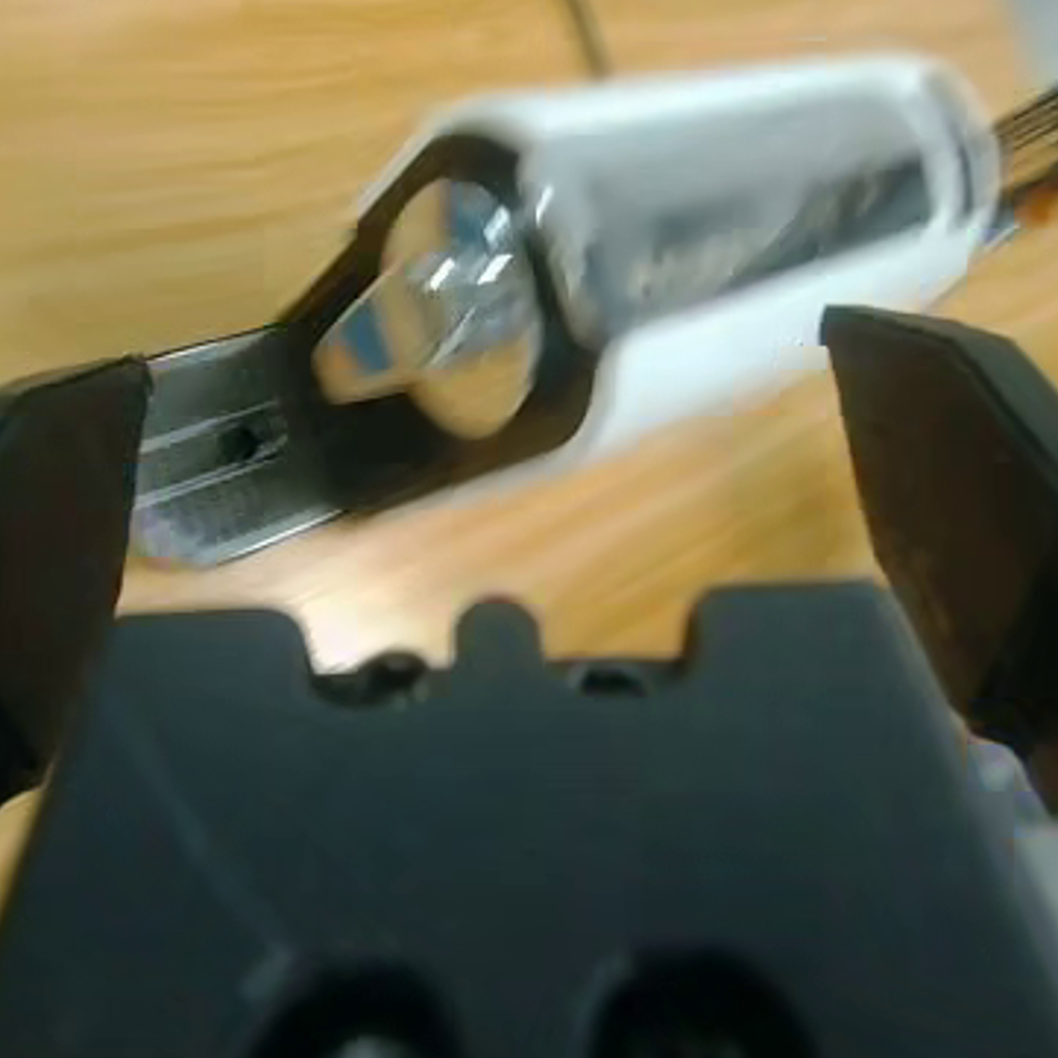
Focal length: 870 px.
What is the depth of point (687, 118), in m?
0.228
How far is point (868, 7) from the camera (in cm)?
71.3
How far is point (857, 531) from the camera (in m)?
0.569
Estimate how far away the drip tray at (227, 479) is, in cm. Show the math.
True span ≈ 8.1 cm
Edges: (174, 352), (242, 551)
Span in pixels = sqrt((242 - 174)^2 + (551 - 352)^2) = 210 px
Distance = focal length * true span / span in pixels = 870 * 8.1 / 210 = 33.6 cm
